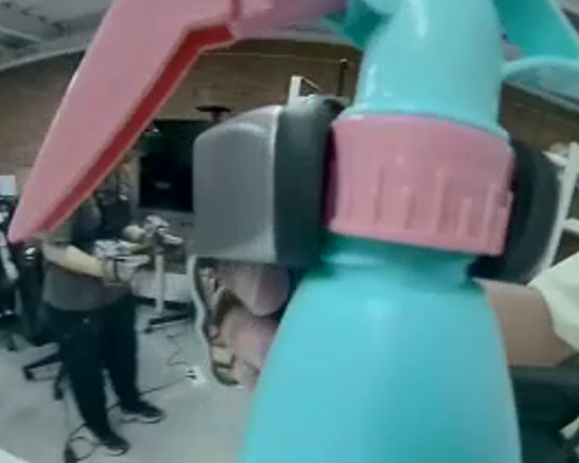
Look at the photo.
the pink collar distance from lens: 5.5 centimeters
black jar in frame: no
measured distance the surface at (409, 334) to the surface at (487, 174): 3.3 centimeters
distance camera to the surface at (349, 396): 4.9 centimeters
